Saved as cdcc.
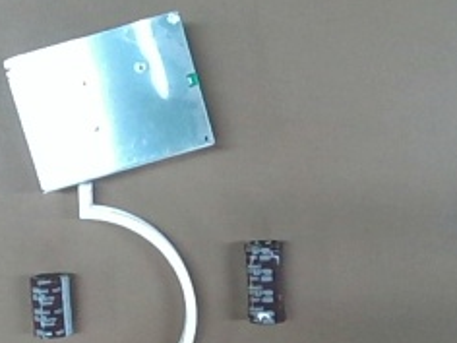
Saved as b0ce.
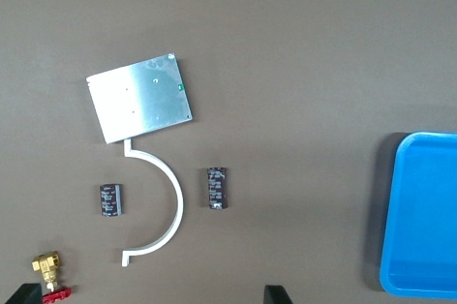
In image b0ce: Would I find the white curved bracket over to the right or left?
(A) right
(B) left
(B)
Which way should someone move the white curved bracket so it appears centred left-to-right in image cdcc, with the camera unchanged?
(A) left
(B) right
(B)
